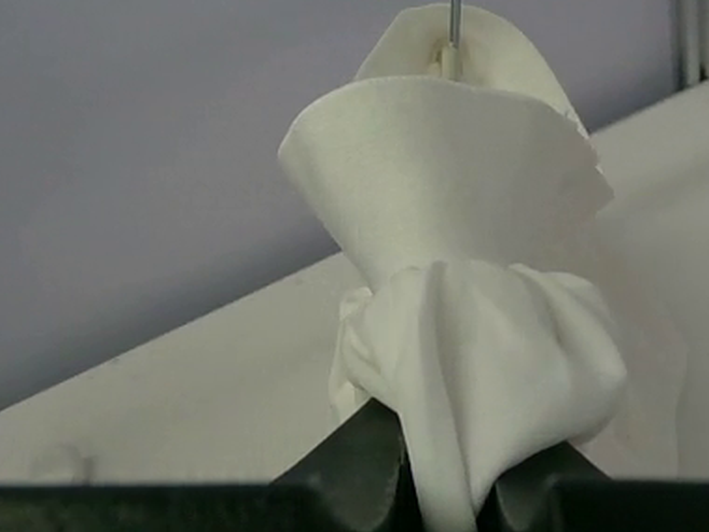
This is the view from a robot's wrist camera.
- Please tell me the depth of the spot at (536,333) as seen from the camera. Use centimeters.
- 9.6 cm or so.
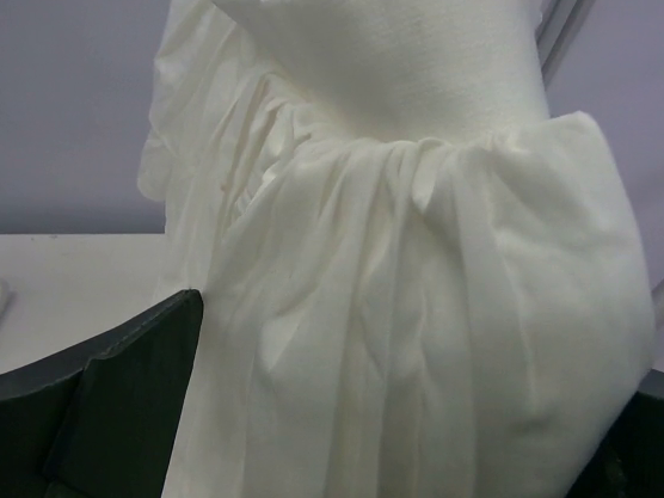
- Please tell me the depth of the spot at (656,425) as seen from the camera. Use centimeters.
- 6.1 cm or so.
